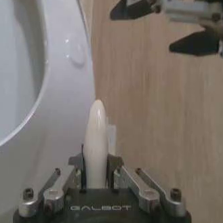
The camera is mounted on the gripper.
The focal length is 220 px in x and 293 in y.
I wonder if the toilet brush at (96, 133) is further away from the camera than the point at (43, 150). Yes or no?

No.

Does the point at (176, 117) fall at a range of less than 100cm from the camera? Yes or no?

Yes.

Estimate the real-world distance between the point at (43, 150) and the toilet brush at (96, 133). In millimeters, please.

117mm.

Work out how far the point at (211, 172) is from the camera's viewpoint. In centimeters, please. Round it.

50cm.

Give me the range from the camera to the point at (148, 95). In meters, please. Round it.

0.64m.

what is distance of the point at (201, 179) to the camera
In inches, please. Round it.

20in.

